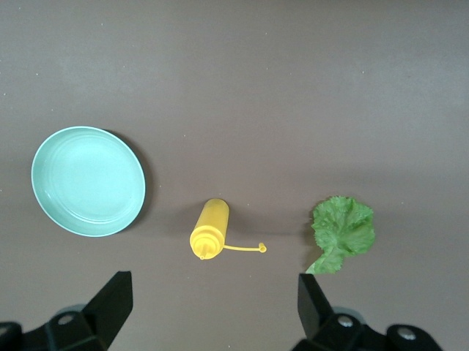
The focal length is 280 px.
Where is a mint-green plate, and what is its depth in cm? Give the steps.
Pixel: (89, 179)
Endpoints: (31, 181), (144, 181)
Apparent size = 144 - 31 = 113 px
Actual size ≈ 19.4 cm
Distance = focal length · actual size / apparent size = 280 · 19.4 / 113 = 48.1 cm
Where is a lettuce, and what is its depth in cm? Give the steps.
Pixel: (342, 221)
Endpoints: (339, 269), (347, 197)
Apparent size = √((347 - 339)² + (269 - 197)²) = 72 px
Actual size ≈ 13.8 cm
Distance = focal length · actual size / apparent size = 280 · 13.8 / 72 = 53.7 cm
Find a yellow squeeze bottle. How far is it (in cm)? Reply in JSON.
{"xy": [209, 234], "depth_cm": 37.4}
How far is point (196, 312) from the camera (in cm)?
57.0
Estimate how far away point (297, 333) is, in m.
0.579
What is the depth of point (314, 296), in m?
0.122
